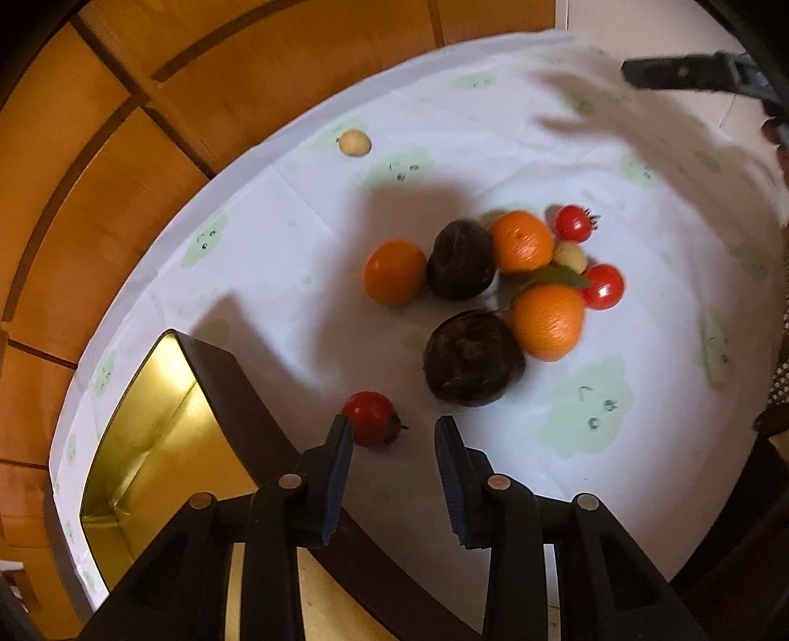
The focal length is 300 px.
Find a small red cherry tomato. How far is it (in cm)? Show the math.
Location: (369, 418)
Endpoints: (355, 393), (387, 445)
Size in the image = sqrt((387 - 355)**2 + (445 - 393)**2) = 61 px
True size ~ 3.0 cm
Depth = focal length * true size / size in the image = 300 * 3.0 / 61 = 14.8 cm
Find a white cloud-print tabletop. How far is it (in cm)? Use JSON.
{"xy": [641, 384], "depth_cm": 13.3}
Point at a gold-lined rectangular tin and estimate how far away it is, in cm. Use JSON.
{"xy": [148, 423], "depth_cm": 17.0}
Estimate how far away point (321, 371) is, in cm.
17.5
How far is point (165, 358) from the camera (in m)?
0.154
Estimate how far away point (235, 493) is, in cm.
16.2
